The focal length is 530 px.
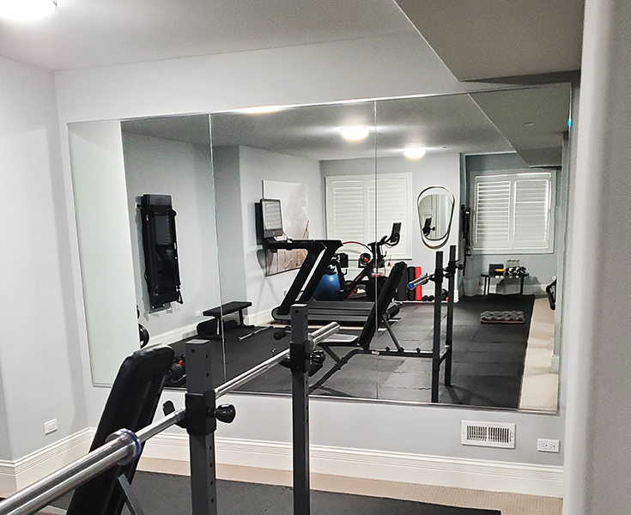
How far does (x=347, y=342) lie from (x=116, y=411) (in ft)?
6.07

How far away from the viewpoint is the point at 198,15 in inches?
93.7

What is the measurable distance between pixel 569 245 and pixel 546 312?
0.39 metres

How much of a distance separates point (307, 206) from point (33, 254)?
1.66 metres

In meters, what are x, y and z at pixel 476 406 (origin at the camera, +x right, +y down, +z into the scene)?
(0.87, 0.81, 2.88)

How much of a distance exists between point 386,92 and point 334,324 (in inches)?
51.9

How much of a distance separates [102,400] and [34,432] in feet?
1.45

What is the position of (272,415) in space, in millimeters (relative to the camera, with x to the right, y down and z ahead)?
(-262, 961, 3246)

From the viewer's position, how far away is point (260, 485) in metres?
3.07

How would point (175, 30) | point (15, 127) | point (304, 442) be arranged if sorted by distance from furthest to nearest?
1. point (15, 127)
2. point (175, 30)
3. point (304, 442)

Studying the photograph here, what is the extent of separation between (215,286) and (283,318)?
0.47 m

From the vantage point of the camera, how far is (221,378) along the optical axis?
329cm

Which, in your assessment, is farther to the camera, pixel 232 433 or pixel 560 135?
pixel 232 433

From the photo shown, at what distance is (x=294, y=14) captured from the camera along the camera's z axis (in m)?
2.41

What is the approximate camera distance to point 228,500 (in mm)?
2908

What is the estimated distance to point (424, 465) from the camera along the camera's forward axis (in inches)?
118

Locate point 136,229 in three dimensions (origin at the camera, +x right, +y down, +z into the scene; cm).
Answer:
(-113, -18, 336)

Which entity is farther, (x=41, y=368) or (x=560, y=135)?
(x=41, y=368)

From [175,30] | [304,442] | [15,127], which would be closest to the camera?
[304,442]

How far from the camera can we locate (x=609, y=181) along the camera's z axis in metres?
0.40

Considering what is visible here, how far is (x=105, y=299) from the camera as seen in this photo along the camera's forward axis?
11.4ft

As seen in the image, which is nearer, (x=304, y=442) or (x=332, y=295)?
(x=304, y=442)

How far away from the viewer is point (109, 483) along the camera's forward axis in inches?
55.1
